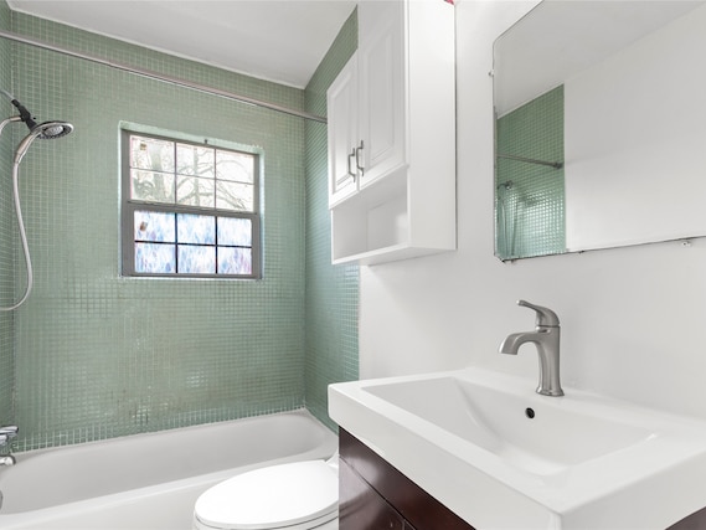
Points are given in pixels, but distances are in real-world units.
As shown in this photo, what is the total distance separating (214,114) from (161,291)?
3.68 ft

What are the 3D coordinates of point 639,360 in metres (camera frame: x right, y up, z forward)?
(0.59, -0.20, 0.80)

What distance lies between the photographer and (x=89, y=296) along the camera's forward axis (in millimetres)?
2119

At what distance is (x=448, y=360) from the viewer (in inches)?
52.5

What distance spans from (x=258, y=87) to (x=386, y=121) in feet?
5.31

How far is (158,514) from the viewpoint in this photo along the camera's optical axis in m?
1.54

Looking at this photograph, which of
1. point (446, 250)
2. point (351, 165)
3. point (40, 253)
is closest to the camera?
point (446, 250)

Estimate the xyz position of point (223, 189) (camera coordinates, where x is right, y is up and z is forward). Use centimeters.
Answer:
(-83, 49, 254)

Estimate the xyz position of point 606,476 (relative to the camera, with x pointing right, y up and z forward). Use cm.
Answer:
(33, -27, 51)

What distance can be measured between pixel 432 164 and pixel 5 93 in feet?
5.84

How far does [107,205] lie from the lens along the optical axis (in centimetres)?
218

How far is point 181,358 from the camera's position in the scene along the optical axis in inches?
90.9

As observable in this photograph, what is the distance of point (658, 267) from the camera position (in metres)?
0.78

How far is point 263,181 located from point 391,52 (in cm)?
146

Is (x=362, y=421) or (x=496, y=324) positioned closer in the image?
(x=362, y=421)

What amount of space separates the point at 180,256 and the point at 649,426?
235cm

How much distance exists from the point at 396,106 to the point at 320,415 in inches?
72.2

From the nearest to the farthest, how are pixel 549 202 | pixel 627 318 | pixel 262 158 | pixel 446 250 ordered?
pixel 627 318, pixel 549 202, pixel 446 250, pixel 262 158

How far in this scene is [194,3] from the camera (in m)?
1.98

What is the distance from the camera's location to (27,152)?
6.68 ft

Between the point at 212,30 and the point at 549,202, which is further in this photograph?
the point at 212,30

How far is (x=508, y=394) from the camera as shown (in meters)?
0.96

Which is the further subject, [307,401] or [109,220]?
[307,401]
